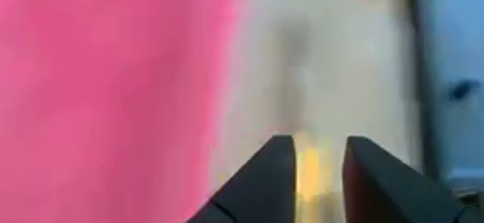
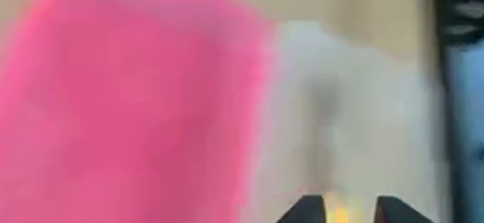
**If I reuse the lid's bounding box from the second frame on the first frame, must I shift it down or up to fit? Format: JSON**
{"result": "up"}

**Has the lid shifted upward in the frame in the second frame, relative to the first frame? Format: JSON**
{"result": "no"}

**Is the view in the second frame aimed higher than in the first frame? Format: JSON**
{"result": "yes"}

